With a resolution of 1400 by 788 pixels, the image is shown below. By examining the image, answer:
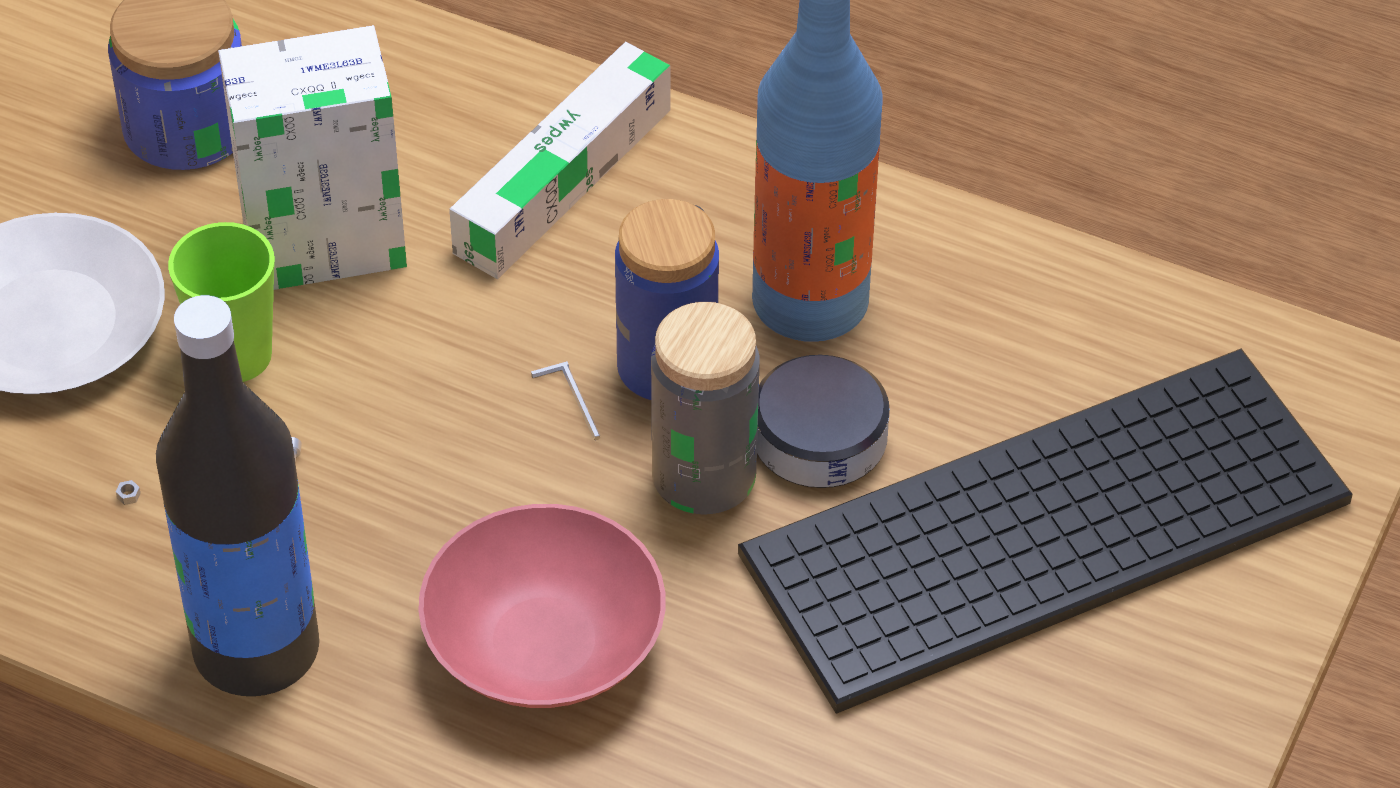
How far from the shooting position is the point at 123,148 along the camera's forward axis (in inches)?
91.13

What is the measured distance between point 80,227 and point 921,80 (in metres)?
1.267

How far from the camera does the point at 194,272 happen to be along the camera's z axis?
216.3 centimetres

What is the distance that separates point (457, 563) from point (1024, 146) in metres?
1.342

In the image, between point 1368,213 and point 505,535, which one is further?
point 1368,213

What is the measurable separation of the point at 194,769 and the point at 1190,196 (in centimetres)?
108.6

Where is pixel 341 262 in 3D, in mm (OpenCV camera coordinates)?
(-232, -85, 2230)

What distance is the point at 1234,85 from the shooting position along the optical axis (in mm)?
3331

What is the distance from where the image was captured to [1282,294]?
124.51 inches

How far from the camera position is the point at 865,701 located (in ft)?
6.670

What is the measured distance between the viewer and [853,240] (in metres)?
2.148

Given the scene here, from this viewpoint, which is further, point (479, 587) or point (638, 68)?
point (638, 68)

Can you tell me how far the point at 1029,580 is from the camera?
2.075 meters

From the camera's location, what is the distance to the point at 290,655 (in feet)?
6.626

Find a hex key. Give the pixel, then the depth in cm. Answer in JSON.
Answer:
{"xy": [575, 392], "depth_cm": 217.8}

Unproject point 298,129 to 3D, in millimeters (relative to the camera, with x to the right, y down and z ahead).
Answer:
(-248, -163, 2128)

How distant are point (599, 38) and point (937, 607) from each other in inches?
55.49

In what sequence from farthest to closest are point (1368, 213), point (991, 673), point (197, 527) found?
point (1368, 213) > point (991, 673) > point (197, 527)
